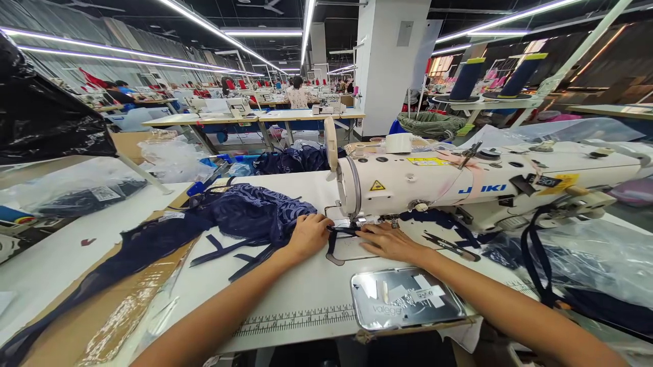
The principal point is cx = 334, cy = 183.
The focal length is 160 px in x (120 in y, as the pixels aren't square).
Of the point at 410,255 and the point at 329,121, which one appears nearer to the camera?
the point at 329,121

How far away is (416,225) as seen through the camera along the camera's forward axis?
1.315ft

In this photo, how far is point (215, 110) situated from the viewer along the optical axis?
1.71 metres

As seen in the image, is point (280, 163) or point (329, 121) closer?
point (329, 121)

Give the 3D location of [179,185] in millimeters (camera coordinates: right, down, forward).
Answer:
(-554, 9, 578)

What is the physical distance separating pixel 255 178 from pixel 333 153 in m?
0.46

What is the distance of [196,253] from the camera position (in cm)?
34.9

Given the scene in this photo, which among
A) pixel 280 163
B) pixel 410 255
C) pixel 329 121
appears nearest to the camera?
pixel 329 121

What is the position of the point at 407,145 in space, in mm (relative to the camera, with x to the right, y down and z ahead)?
(117, -80, 259)

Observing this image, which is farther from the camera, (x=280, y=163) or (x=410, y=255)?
(x=280, y=163)

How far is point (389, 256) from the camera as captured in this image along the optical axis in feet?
1.00

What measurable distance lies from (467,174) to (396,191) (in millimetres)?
103

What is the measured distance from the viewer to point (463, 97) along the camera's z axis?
44.2cm

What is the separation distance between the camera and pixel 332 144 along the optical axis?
24.3 cm

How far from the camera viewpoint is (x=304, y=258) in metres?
0.29

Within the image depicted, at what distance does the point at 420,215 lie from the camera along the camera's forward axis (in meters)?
0.43

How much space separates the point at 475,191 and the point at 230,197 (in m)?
0.53

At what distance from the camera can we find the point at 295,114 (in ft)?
5.90

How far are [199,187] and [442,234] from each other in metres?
0.83

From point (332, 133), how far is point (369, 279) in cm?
33.9

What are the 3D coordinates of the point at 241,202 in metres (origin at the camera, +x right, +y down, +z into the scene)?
(-0.246, 0.065, 0.426)

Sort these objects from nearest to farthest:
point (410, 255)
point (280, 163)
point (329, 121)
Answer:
1. point (329, 121)
2. point (410, 255)
3. point (280, 163)

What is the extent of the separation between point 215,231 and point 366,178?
40.8 cm
